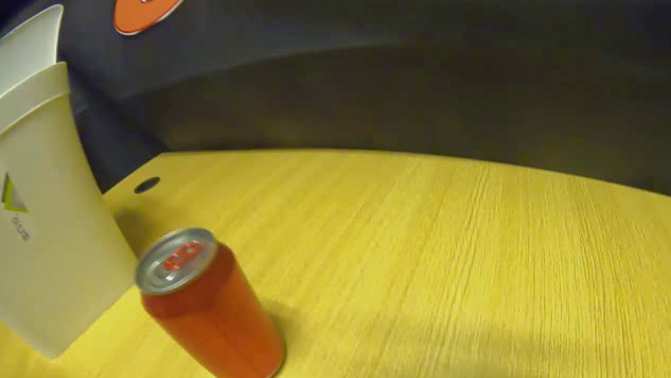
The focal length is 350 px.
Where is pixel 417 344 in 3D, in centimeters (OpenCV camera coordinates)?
(5.2, 11.6, 19.8)

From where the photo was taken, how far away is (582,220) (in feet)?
0.939

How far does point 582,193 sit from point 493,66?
201mm

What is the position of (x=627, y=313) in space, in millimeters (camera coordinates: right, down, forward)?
(226, 98, 175)

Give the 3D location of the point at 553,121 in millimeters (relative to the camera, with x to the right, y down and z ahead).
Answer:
(243, -106, 334)

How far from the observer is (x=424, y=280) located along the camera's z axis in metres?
0.250

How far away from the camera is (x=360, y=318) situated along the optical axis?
0.227m

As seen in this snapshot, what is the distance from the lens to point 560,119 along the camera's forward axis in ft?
1.078

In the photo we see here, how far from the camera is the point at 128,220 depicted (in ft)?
1.423

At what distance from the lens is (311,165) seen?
1.537 ft

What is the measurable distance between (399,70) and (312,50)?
112 millimetres

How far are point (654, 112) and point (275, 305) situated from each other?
45.7cm

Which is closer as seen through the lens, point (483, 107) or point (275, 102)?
point (483, 107)

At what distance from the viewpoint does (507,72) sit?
323 millimetres

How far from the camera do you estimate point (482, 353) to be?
0.593 feet

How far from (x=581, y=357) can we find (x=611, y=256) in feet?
0.447

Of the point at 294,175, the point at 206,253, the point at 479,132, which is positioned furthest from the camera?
the point at 294,175

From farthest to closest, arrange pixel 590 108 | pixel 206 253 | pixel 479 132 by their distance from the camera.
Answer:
pixel 479 132 → pixel 590 108 → pixel 206 253

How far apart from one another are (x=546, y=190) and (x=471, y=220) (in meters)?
0.123

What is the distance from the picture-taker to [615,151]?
315 mm

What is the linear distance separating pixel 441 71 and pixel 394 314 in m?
0.299

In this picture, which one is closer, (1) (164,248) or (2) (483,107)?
(1) (164,248)

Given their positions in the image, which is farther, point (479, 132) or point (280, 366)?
point (479, 132)
